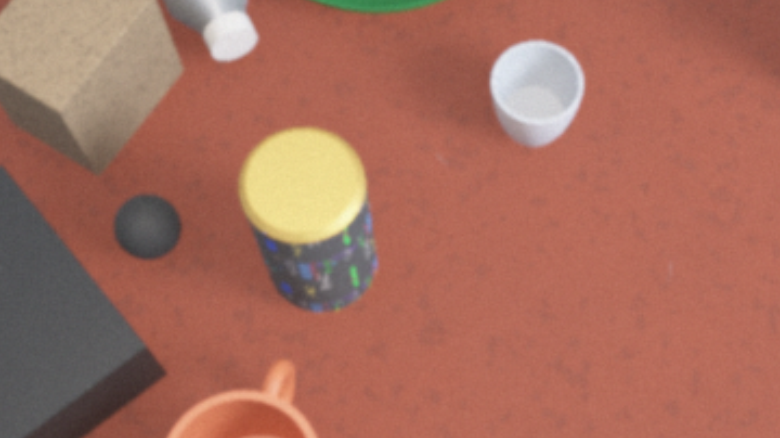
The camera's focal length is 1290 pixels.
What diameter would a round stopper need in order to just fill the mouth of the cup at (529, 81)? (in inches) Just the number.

2.0

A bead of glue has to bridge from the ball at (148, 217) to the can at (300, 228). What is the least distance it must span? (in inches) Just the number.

2.0

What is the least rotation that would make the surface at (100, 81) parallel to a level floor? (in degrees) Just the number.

89

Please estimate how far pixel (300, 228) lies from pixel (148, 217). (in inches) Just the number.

5.3

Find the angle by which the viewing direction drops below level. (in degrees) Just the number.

67

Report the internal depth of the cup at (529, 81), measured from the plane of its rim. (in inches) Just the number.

1.6

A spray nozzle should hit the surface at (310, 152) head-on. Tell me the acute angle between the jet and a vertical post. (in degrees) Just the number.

0

